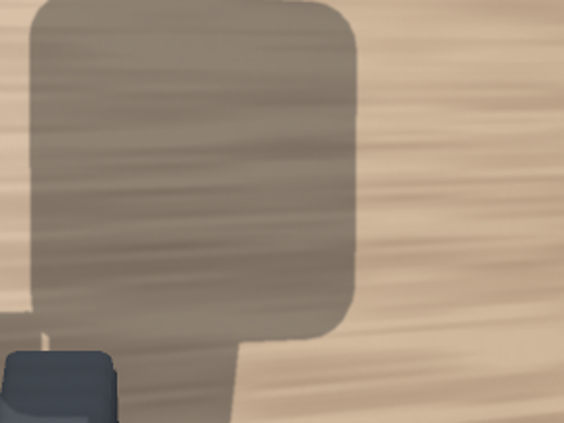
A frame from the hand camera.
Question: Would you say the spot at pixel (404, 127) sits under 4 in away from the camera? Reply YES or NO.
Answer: NO

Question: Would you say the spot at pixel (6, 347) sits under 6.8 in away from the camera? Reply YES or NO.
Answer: YES

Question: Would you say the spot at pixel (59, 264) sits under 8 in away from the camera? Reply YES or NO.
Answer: YES

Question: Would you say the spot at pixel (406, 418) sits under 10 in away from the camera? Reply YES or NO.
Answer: YES

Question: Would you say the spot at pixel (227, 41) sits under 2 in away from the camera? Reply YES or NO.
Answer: NO

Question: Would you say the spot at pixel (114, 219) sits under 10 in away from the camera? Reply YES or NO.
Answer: YES

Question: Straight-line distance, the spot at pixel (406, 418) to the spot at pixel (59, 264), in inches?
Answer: Estimated: 2.1 in.

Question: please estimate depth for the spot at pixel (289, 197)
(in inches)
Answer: I'd say 5.9 in.

